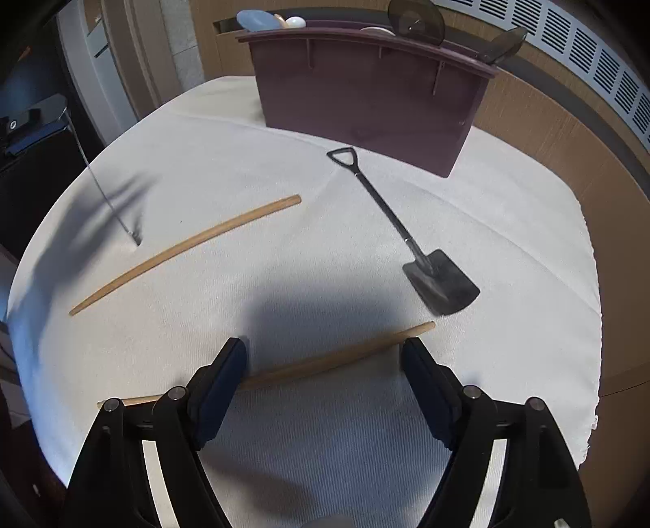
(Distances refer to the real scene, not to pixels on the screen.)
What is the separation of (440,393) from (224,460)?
0.352ft

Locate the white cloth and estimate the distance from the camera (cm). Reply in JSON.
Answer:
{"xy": [284, 195], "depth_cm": 16.9}

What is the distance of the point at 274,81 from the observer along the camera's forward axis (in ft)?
0.540

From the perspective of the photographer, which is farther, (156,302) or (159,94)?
(159,94)

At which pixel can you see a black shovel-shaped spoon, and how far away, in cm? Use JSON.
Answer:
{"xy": [400, 232], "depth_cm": 15.4}

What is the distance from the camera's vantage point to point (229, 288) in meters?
0.137

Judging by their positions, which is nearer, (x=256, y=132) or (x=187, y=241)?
(x=187, y=241)

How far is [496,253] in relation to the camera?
0.481ft

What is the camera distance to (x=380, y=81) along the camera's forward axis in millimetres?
133

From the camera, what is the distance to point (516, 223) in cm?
16.0

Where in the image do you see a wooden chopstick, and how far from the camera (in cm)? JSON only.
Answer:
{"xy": [337, 360], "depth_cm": 11.9}

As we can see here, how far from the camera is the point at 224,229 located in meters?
0.157

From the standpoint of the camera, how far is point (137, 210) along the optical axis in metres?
0.170

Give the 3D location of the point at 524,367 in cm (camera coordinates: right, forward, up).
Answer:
(12.5, 11.0, -5.7)

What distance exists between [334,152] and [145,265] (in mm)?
173

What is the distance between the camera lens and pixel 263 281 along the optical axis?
0.139m

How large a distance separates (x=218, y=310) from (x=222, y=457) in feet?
0.270

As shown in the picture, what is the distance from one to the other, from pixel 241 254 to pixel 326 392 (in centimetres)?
9.3

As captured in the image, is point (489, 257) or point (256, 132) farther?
point (256, 132)

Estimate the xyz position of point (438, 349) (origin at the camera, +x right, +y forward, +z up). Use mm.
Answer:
(62, 120, -40)
